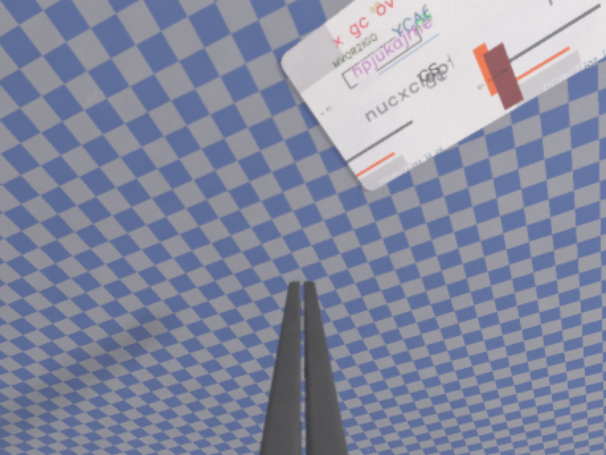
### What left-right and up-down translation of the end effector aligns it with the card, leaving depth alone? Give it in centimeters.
right by 4.7 cm, up by 7.1 cm

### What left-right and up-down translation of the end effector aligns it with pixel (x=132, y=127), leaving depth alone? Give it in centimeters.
left by 5.4 cm, up by 4.1 cm

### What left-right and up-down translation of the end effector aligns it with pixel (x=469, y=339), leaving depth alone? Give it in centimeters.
right by 7.9 cm, down by 6.3 cm

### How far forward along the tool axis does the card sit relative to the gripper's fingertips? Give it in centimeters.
~3.0 cm

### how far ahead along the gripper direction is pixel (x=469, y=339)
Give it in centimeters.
~3.6 cm

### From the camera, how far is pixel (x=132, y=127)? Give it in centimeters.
~10.5 cm

